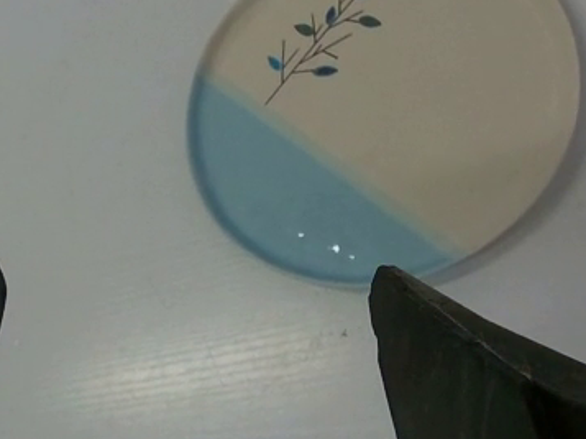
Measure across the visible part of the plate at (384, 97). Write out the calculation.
Actual size ≈ 20.6 cm
Opposite edges: (190, 137), (578, 72)
Size in the image = √((578 − 190)² + (137 − 72)²) = 393 px
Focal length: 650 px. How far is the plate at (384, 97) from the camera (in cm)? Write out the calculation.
Distance from the camera = focal length × actual size ÷ size in the image = 650 × 20.6 ÷ 393 = 34.1 cm
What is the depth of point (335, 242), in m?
0.333
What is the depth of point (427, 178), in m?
0.322
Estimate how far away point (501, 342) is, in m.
0.097
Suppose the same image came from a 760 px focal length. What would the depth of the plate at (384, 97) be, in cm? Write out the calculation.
Distance from the camera = focal length × actual size ÷ size in the image = 760 × 20.6 ÷ 393 = 39.8 cm
